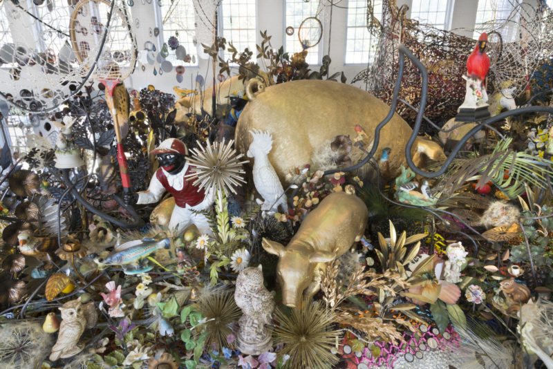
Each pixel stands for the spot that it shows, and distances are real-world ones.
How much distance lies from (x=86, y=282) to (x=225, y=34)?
5.05 meters

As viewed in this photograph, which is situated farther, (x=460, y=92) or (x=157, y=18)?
(x=157, y=18)

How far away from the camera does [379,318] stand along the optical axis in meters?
0.81

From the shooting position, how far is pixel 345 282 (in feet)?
3.19

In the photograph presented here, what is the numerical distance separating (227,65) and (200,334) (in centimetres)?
101

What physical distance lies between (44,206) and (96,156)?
0.22 metres

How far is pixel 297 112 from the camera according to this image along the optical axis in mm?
1115

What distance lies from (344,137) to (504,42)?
1.21m

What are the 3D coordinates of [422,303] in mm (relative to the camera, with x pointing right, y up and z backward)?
(413, -337, -906)

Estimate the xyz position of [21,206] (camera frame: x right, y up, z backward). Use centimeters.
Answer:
(-77, -7, -97)

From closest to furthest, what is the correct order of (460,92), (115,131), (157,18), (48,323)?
(48,323) < (115,131) < (460,92) < (157,18)

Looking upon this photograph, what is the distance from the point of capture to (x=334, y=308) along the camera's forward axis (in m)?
0.84

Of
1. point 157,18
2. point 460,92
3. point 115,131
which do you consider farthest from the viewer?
point 157,18

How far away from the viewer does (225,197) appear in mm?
933

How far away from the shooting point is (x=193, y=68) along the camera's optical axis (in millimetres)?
5543

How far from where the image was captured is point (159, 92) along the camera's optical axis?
143cm

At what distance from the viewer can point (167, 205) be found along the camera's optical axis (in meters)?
1.18

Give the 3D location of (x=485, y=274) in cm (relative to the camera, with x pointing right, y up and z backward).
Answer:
(64, -27, -98)

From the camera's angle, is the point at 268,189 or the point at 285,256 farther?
the point at 268,189

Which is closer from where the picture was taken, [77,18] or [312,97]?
[77,18]

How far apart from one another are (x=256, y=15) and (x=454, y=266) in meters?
5.34

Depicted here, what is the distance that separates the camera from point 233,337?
31.6 inches

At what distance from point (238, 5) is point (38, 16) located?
499 cm
